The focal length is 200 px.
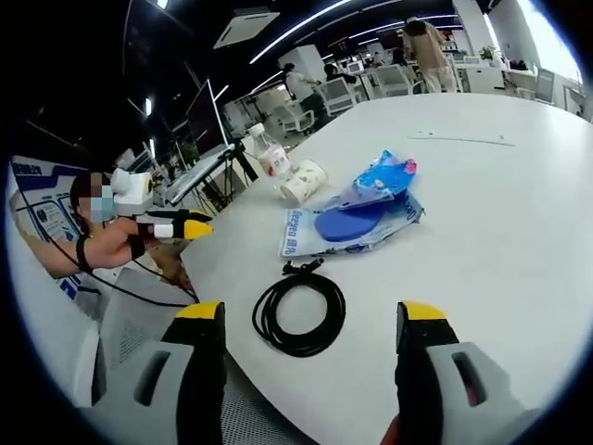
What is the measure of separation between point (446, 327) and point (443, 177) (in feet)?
0.941

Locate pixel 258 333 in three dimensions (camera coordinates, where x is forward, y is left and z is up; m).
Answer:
(0.210, 0.060, -0.147)

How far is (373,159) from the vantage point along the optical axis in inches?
15.95

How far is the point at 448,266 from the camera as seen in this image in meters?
0.166

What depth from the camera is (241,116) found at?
4656 mm

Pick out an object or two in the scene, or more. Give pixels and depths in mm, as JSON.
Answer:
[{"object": "blue snack bag", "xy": [384, 176], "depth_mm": 295}]

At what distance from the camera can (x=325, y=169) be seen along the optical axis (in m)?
0.472

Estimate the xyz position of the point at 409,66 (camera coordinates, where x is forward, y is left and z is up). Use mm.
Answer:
(1746, -1384, 2016)

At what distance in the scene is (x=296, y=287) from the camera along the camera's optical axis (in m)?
0.244

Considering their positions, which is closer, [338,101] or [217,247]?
[217,247]

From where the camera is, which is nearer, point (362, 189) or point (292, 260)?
point (362, 189)

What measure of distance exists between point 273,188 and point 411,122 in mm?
462

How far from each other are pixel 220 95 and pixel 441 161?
224.10 inches

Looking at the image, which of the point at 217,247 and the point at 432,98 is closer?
the point at 217,247

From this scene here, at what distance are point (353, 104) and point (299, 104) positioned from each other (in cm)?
109.7

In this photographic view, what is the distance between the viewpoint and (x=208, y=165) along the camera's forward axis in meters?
0.508

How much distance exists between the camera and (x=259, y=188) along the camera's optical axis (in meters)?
0.570

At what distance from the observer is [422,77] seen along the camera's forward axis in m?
1.820
